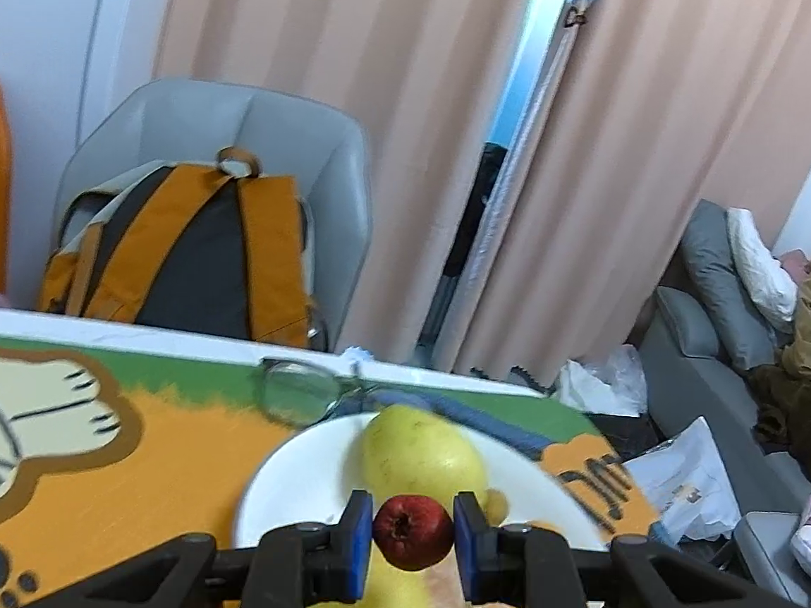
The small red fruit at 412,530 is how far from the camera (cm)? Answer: 12.8 cm.
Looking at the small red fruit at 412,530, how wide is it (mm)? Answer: 20 mm.
